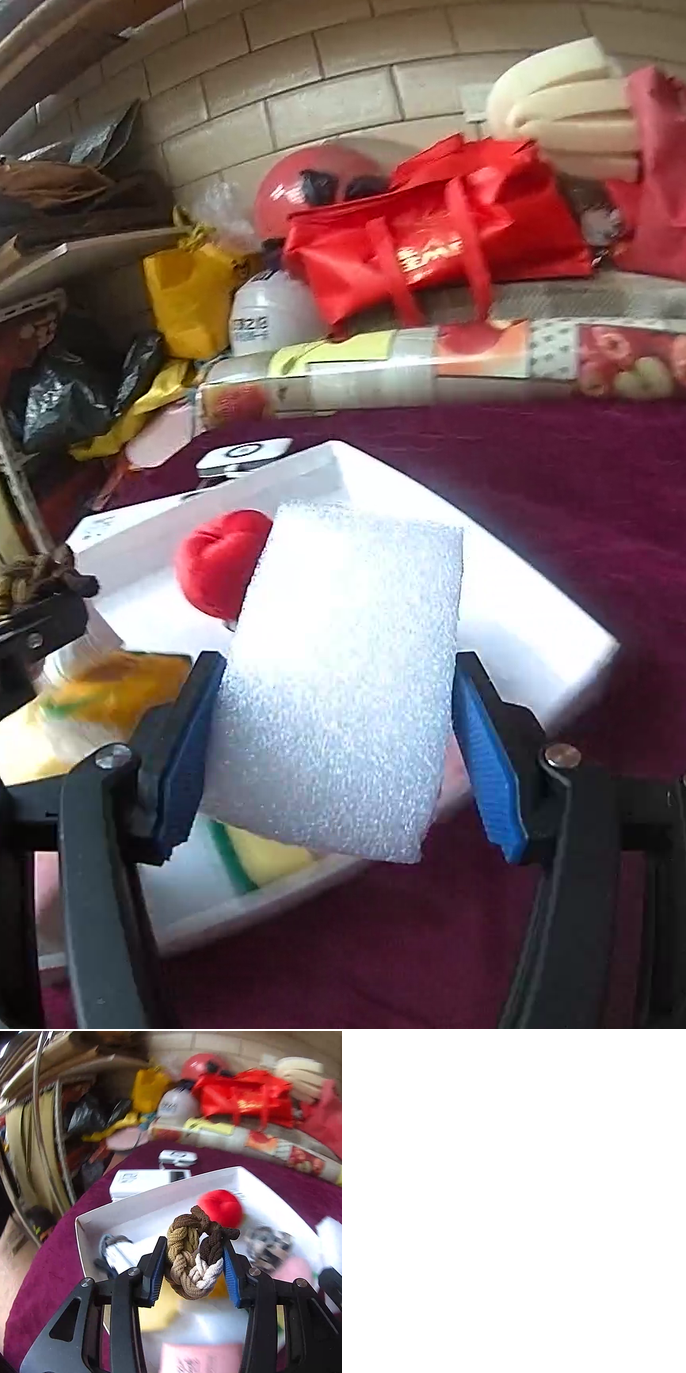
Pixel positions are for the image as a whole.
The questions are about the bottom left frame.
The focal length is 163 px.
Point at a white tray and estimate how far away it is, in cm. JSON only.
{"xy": [90, 1220], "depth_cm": 18.0}
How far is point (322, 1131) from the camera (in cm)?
46.8
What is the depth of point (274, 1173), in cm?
44.8
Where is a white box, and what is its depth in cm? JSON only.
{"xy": [143, 1183], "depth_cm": 27.1}
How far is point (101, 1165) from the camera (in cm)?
74.0
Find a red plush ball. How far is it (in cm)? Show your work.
Position in the image: (221, 1207)
Edges: (208, 1191), (239, 1227)
Size in the image = √((239 − 208)² + (1227 − 1191)²) = 48 px
Physical size ≈ 6.6 cm
Distance from the camera = focal length × physical size ÷ size in the image = 163 × 6.6 ÷ 48 = 22.4 cm
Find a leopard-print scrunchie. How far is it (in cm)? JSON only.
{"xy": [271, 1248], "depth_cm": 17.7}
